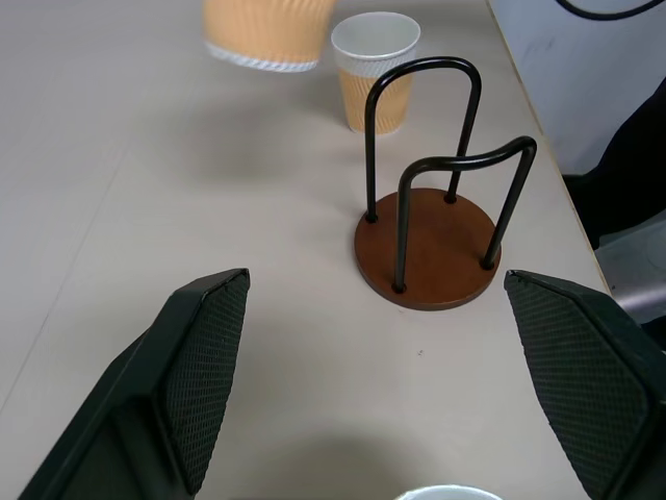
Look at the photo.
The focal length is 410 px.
1. What's the 3D distance point column 346, row 426 to point column 527, row 261?
A) 11.6 inches
B) 6.7 inches
B) 6.7 inches
2. How far back from the lens is point column 527, row 261?
A) 11.5 inches
B) 17.7 inches
A) 11.5 inches
3. For this photo, is point column 133, row 364 or point column 350, row 459 closer to the camera?
A) point column 133, row 364
B) point column 350, row 459
A) point column 133, row 364
4. Please tell me the depth of point column 329, row 142 as seen from the camera.
A) 14.9 inches
B) 8.9 inches
A) 14.9 inches
5. what depth is point column 356, row 200 at
A) 13.3 inches
B) 6.6 inches
A) 13.3 inches
